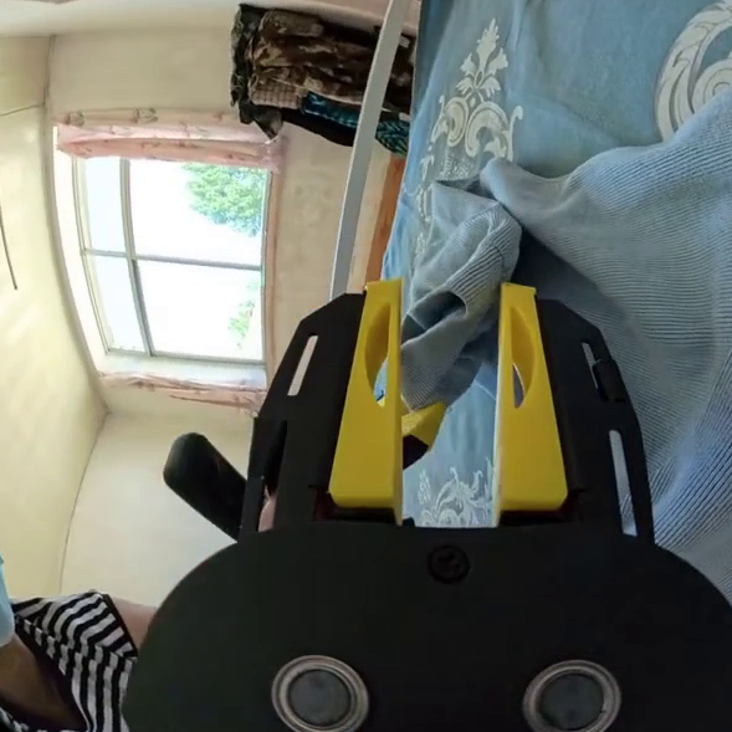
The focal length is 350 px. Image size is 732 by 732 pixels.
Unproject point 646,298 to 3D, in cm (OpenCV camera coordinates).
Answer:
(15.6, -3.2, 14.9)

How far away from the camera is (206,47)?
1944 millimetres

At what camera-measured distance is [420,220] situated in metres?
0.52

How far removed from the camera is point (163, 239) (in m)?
3.27

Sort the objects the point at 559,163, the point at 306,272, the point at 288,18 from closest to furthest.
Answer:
the point at 559,163 < the point at 288,18 < the point at 306,272

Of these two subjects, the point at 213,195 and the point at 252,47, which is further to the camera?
the point at 213,195

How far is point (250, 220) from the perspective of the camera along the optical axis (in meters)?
3.25

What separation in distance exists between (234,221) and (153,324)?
175.5cm

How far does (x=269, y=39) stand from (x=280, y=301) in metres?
2.75

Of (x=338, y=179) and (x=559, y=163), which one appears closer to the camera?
(x=559, y=163)

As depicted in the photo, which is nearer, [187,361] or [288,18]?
[288,18]

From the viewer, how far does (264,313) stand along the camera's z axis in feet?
12.83

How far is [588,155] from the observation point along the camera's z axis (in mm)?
183

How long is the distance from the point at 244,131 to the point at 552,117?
10.106 ft

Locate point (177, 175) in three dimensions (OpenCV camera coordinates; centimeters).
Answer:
(-191.7, -166.8, 282.8)

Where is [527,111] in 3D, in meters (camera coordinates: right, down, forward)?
(0.144, -0.238, 0.242)

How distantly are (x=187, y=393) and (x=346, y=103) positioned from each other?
3624mm

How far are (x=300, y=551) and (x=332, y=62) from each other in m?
2.04

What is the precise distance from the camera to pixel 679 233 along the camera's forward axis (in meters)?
0.12

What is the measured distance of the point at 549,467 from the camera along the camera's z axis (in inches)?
2.52

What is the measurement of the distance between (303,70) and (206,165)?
184.3 cm

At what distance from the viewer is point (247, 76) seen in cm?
152.4

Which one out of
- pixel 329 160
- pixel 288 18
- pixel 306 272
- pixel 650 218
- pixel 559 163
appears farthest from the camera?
pixel 306 272
